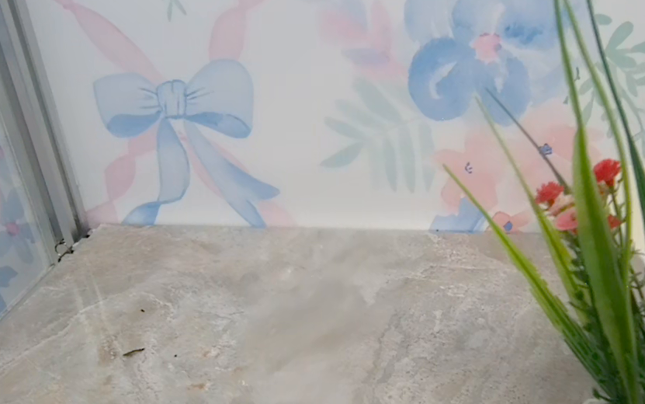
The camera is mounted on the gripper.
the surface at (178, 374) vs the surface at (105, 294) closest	the surface at (178, 374)
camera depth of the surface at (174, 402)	11.2 inches
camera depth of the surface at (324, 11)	17.7 inches
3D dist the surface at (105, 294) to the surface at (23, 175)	6.6 inches
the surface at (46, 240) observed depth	19.8 inches
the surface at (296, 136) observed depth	19.1 inches
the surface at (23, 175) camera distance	19.2 inches
